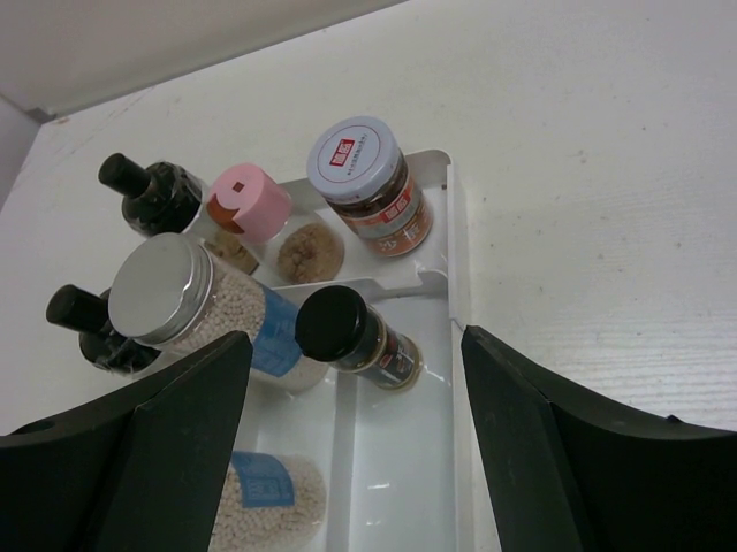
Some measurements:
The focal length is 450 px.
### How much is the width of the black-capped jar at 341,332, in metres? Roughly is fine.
Maybe 0.04 metres.

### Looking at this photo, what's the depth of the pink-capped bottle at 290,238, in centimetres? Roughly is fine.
About 34 centimetres from the camera.

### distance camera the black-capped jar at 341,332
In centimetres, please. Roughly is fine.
23 centimetres from the camera.

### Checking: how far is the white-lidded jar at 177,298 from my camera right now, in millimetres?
About 215 millimetres from the camera.

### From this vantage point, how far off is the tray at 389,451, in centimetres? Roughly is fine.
The depth is 30 centimetres.

